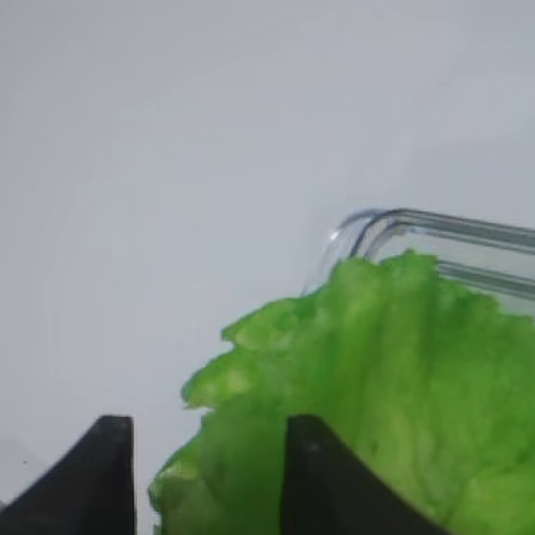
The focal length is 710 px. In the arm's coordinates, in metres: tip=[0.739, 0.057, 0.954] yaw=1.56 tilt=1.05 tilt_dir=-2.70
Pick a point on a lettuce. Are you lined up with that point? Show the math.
Lettuce: at (440, 474)
Where the gripper would land if lowered straight down: (237, 480)
Gap right in the picture ≈ 0.021 m
Gap up in the picture ≈ 0.009 m
Picture right, in the arm's axes = (cos(yaw), sin(yaw)) = (cos(1.56), sin(1.56)) = (0.011, 1.000)
Picture up, in the arm's axes = (-sin(yaw), cos(yaw)) = (-1.000, 0.011)
Move = gap right × picture right + gap up × picture up = 0.021 × (0.011, 1.000) + 0.009 × (-1.000, 0.011) = (-0.009, 0.021) m
Goal = tip + move = (0.739, 0.057) + (-0.009, 0.021) = (0.730, 0.078) m
Distance to move = √((-0.009)² + 0.021²) = 0.023 m
Lined up (within 0.02 m)? 0.023 ≥ 0.02, so no
